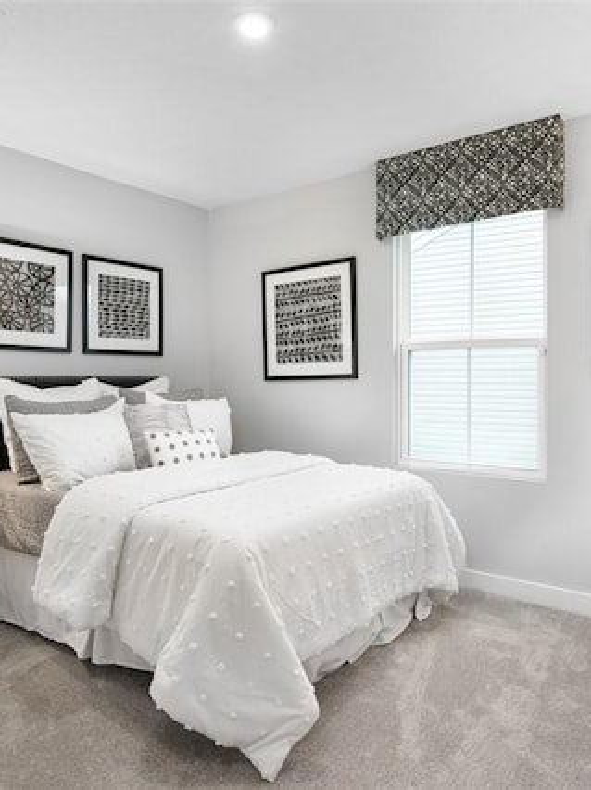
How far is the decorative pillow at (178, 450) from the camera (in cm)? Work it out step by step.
Edge pixels: (147, 449), (217, 440)
Actual span ≈ 37.5 cm
Apparent span = √((217 - 147)² + (449 - 440)²) = 71 px
Focal length ≈ 580 px
Depth = focal length × actual span / apparent span = 580 × 37.5 / 71 = 306.3 cm
